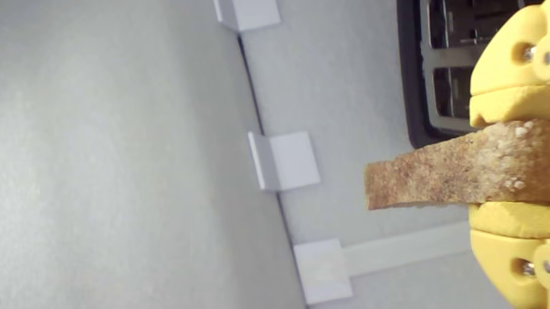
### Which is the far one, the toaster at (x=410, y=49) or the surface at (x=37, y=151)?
the toaster at (x=410, y=49)

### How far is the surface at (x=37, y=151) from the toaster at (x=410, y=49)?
44.8 centimetres

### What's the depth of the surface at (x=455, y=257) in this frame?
71.2 centimetres

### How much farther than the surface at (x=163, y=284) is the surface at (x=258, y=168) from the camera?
16.2 centimetres

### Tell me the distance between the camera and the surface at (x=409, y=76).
65.9 centimetres

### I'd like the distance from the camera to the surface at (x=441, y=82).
62.0 centimetres

